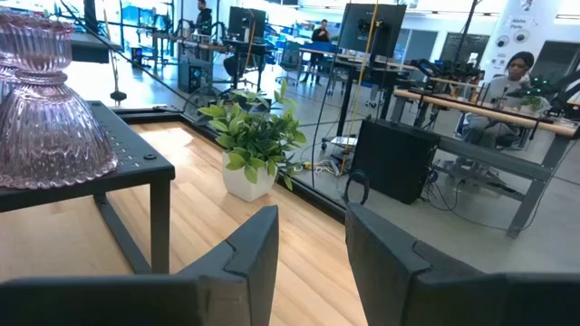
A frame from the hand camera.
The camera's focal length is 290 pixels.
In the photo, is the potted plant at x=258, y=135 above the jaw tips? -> Yes.
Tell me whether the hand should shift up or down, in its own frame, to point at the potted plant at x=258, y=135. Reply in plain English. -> For pointing at the potted plant at x=258, y=135, the required vertical shift in the tool frame is down.
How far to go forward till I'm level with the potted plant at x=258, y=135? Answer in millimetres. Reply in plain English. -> Depth-wise, along the approach, the potted plant at x=258, y=135 lies in front of the fingers by 307 mm.
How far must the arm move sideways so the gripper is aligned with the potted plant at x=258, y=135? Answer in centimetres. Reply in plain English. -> The left/right displacement of the potted plant at x=258, y=135 relative to the tool tip is 5.2 cm to the left.
